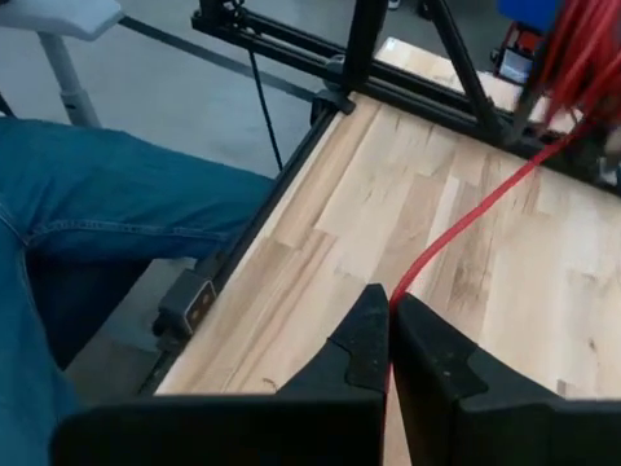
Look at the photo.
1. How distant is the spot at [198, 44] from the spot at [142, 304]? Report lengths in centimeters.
Roughly 123.5 centimeters
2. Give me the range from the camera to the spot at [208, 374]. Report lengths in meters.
Roughly 0.393 meters
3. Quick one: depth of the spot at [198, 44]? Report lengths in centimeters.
Roughly 189.4 centimeters
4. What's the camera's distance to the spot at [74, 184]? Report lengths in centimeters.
Roughly 65.9 centimeters
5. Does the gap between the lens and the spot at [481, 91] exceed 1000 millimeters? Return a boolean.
False
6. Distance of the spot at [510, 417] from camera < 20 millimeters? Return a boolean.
False
